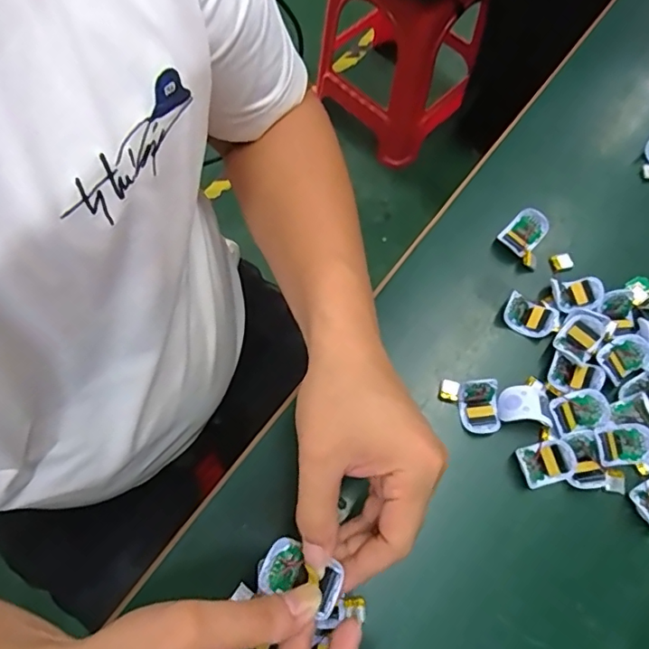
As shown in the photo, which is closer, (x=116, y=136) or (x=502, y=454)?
(x=116, y=136)

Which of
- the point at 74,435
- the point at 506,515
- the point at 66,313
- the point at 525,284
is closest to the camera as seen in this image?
the point at 66,313

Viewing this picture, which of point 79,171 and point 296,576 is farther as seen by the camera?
point 296,576

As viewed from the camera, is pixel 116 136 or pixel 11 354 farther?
pixel 11 354

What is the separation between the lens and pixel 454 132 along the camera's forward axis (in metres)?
1.374

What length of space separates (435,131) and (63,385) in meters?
1.281

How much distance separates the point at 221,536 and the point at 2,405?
0.184m

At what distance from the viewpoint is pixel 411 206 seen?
1.396 m

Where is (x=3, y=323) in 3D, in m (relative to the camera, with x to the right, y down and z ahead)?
(-0.152, -0.001, 0.246)

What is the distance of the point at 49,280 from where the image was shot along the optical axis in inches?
9.89

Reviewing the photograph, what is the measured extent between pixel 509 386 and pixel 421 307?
99 mm

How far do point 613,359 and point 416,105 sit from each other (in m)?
1.057

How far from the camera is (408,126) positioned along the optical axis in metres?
1.344

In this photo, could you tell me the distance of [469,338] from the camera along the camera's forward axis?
0.449 meters

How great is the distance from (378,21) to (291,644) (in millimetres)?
1543

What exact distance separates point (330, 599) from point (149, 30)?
11.37 inches

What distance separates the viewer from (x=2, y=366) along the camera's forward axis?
26.4 centimetres

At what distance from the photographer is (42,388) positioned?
307mm

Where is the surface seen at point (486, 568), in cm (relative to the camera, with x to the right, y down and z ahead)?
(12.0, 18.0, 38.5)

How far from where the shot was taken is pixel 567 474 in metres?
0.397

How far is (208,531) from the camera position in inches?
15.43

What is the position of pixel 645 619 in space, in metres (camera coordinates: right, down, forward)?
(0.230, 0.211, 0.373)

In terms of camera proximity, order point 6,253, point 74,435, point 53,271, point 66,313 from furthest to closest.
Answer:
point 74,435
point 66,313
point 53,271
point 6,253
